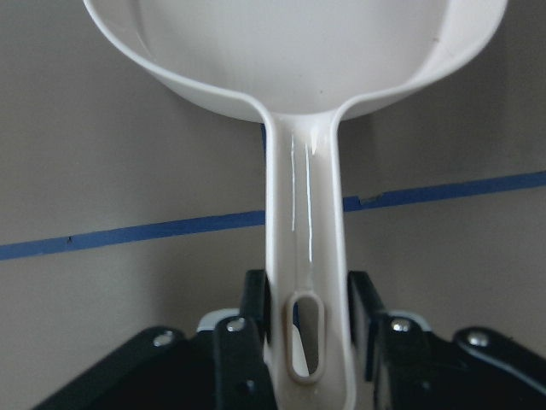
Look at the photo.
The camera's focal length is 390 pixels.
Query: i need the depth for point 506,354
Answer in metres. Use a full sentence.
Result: Point 506,354 has a depth from the camera of 0.096 metres.
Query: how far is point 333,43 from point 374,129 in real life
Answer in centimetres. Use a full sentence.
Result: The vector from point 374,129 to point 333,43 has a length of 6.2 centimetres.
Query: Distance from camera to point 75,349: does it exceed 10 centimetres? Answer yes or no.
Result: Yes
